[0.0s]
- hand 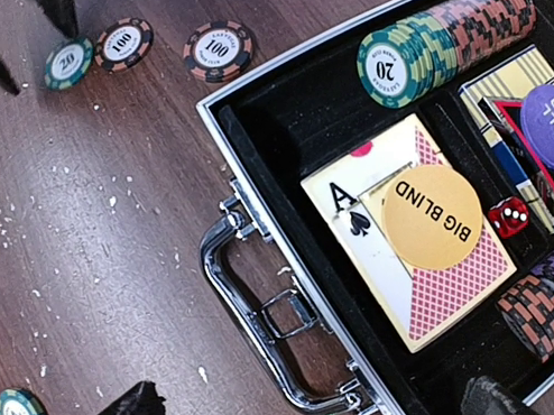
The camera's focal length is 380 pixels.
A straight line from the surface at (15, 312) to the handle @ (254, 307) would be 15.3cm long.
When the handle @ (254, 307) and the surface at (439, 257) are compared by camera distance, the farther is the handle @ (254, 307).
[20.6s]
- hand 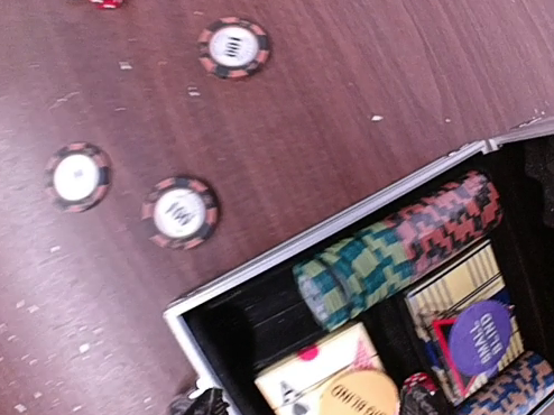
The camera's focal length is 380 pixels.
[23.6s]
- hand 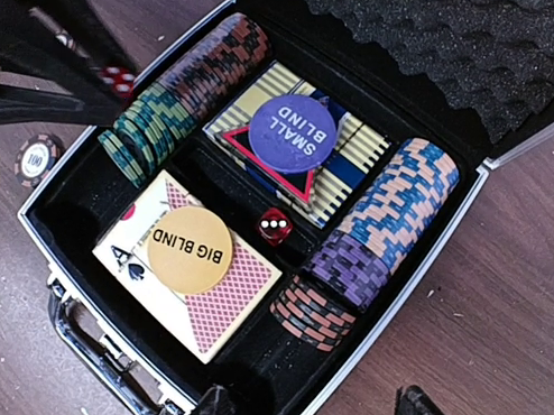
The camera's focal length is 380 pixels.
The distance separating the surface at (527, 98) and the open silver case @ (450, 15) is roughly 5.2cm.
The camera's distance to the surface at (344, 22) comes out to 20.4cm.
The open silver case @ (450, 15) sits 13.6cm from the camera.
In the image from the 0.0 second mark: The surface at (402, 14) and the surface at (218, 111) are 10.9cm apart.
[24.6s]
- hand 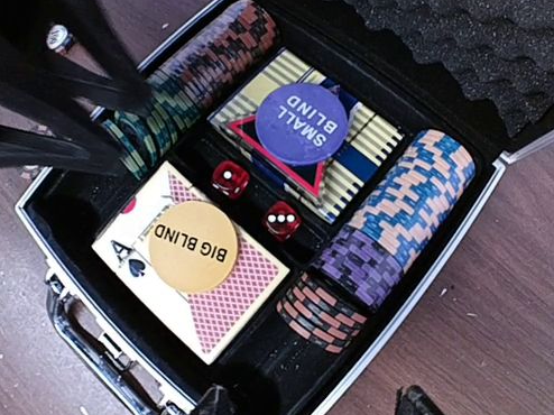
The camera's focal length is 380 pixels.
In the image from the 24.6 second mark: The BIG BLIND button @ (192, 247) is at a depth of 18.7cm.
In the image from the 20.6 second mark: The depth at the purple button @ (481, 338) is 19.2cm.
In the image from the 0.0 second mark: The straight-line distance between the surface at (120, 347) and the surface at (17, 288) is 8.1cm.
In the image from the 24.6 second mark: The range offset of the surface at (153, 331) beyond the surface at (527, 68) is 4.7cm.
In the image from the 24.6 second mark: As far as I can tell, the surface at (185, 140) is 21.6cm from the camera.
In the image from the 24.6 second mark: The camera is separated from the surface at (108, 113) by 19.8cm.
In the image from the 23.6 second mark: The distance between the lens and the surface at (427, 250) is 19.0cm.
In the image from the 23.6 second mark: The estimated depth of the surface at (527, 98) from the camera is 14.1cm.
